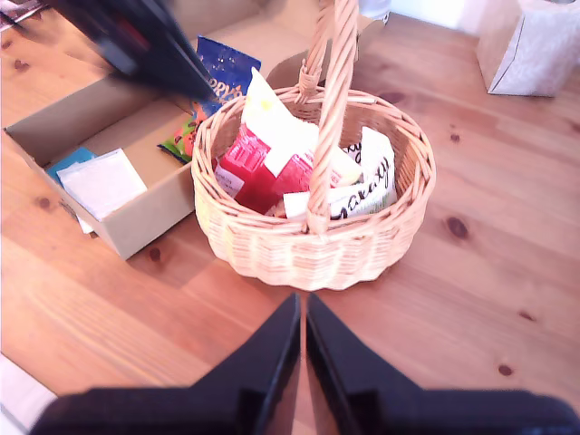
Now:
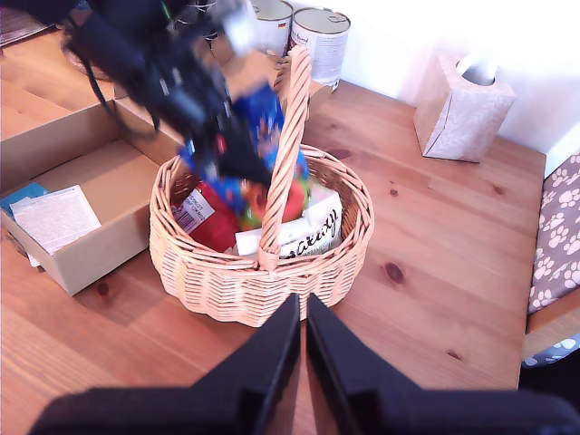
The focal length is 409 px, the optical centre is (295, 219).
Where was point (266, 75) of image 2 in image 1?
[309, 12]
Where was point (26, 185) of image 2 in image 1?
[75, 150]
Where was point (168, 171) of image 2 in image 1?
[207, 130]
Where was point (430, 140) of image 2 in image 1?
[496, 74]
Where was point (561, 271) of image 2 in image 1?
out of view
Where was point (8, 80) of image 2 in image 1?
[48, 45]
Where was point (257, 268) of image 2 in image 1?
[307, 232]
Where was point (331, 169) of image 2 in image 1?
[384, 116]
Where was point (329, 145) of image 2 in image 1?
[380, 88]
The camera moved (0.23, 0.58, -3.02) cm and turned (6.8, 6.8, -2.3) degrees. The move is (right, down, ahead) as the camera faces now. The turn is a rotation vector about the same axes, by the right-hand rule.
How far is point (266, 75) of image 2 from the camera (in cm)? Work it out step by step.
Match in image 1: (309, 12)
Lens distortion: small
Corrected for the turn = (309, 12) rotated by (-6.8, -6.8, 2.3) degrees = (268, 69)
Parallax in y = 69 - 75 = -6 px, too small to triangulate
Depth ≈ 67.4 cm
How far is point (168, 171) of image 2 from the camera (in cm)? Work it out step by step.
Match in image 1: (207, 130)
Lens distortion: small
Corrected for the turn = (207, 130) rotated by (-6.8, -6.8, 2.3) degrees = (160, 173)
Parallax in x = 160 - 168 = -8 px, too small to triangulate
Depth ≈ 39.8 cm
